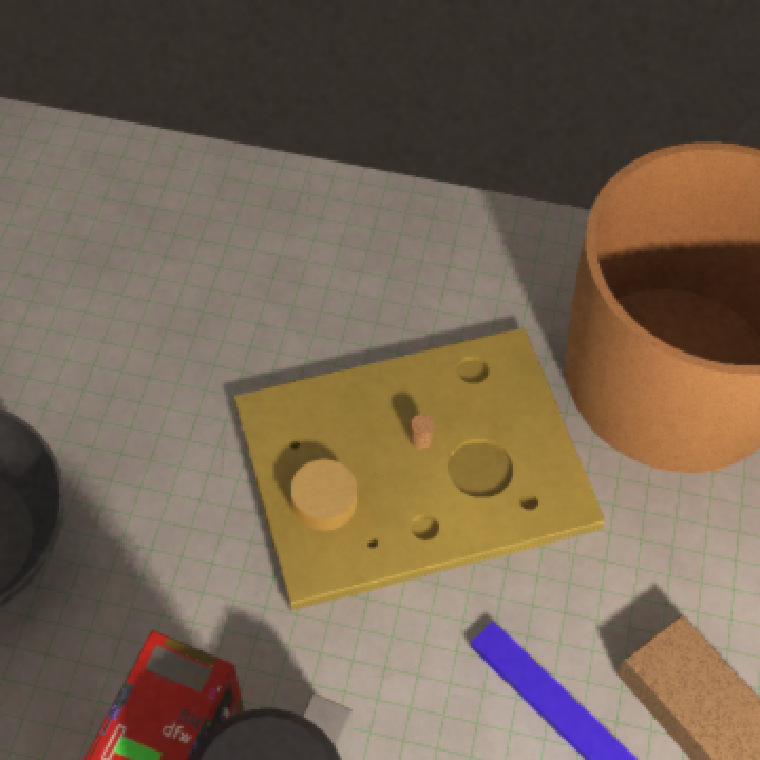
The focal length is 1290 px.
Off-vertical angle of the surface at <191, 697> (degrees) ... 90
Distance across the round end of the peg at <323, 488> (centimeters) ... 3
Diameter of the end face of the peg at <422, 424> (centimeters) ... 1
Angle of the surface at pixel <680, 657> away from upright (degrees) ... 90
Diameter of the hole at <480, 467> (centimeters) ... 3
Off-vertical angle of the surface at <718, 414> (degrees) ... 4
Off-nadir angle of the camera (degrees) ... 31
